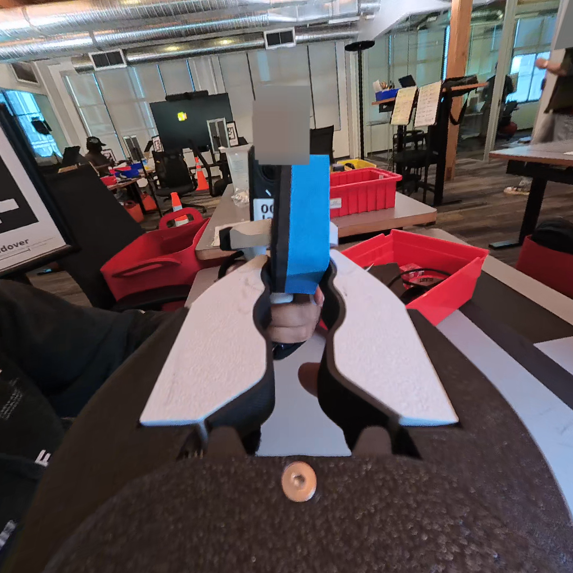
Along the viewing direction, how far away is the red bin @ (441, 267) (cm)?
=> 59.2 centimetres
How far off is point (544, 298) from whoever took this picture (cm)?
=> 52.9 centimetres
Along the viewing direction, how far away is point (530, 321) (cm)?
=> 48.2 centimetres
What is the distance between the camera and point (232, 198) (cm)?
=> 138.4 centimetres
